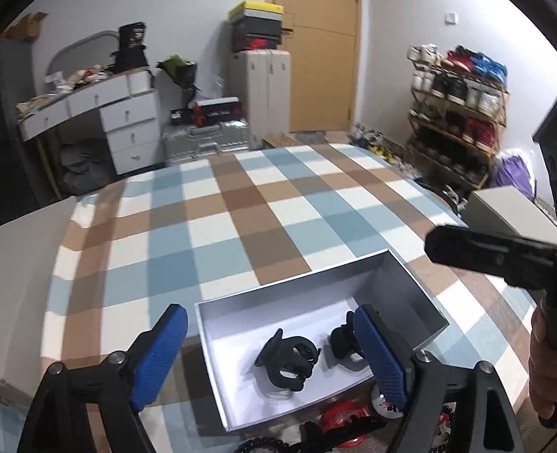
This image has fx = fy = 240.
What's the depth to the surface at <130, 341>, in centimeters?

19.0 centimeters

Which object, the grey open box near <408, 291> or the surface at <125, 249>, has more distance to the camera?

the surface at <125, 249>

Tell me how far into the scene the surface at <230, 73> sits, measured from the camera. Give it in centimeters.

145.6 centimeters

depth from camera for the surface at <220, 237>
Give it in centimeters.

31.7 centimeters

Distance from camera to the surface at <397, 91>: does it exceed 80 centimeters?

yes

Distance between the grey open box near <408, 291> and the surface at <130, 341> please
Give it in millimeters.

274 millimeters

